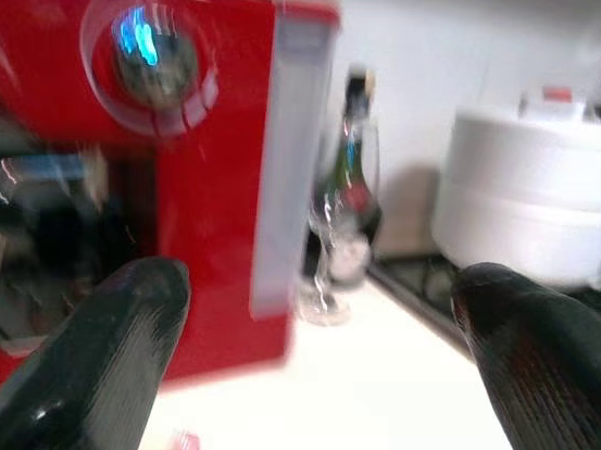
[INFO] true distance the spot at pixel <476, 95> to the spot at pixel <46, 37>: 60.0cm.
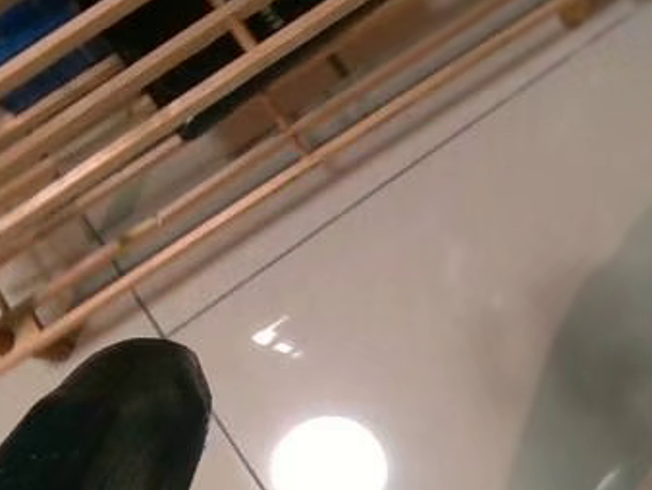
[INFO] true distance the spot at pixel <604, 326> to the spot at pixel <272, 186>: 31.9cm.
